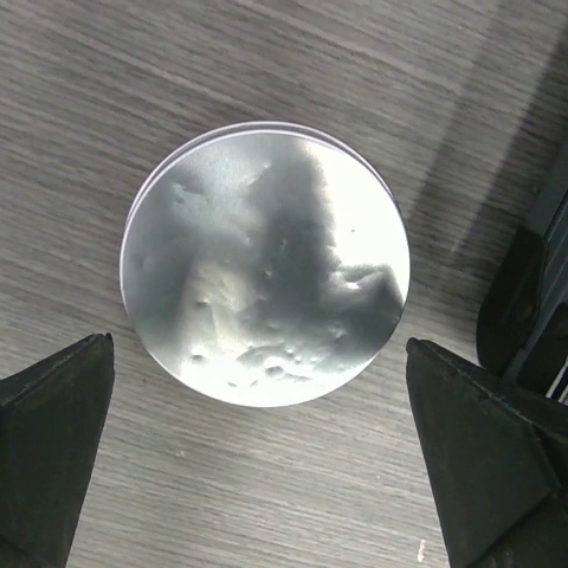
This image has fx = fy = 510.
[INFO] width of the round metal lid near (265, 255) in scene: 0.081 m
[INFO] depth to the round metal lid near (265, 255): 0.142 m
